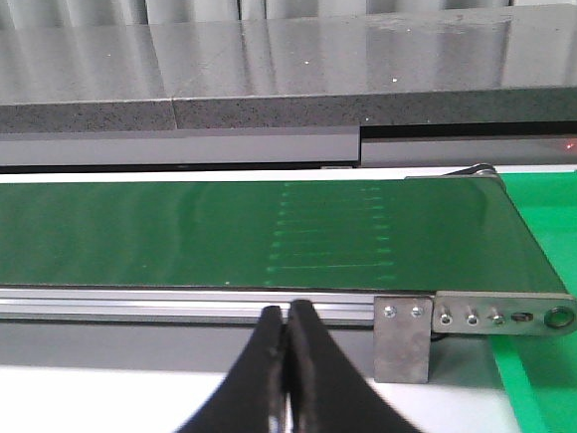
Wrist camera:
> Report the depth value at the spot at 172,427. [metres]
0.301
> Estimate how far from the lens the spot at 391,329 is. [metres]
0.299
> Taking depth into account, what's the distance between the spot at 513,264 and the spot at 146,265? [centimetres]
23.3
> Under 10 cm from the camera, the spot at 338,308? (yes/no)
no
